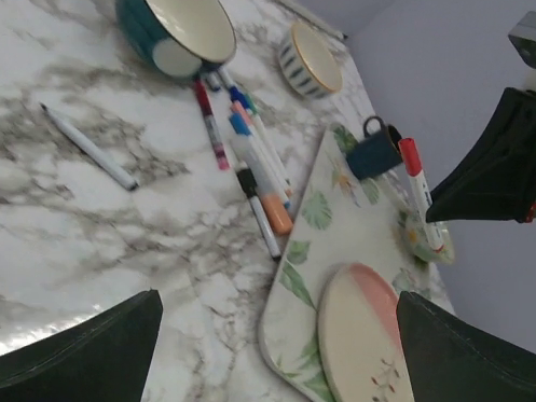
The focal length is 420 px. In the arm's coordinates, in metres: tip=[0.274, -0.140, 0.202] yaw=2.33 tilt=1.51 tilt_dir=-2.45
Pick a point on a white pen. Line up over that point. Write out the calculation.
White pen: at (67, 128)
Going straight down, the gripper lands at: (63, 397)
Offset right in the image ≈ -0.059 m
Offset up in the image ≈ 0.182 m
Image right, in the arm's axes = (cos(yaw), sin(yaw)) = (cos(2.33), sin(2.33)) = (-0.688, 0.725)
Image up, in the arm's axes = (-sin(yaw), cos(yaw)) = (-0.725, -0.688)
Move = offset right × image right + offset up × image up = -0.059 × (-0.688, 0.725) + 0.182 × (-0.725, -0.688) = (-0.091, -0.168) m
New position = tip + move = (0.274, -0.140) + (-0.091, -0.168) = (0.183, -0.308) m
Length of the move = √((-0.091)² + (-0.168)²) = 0.191 m
Lined up to begin with (within 0.02 m)? 0.191 ≥ 0.02, so no
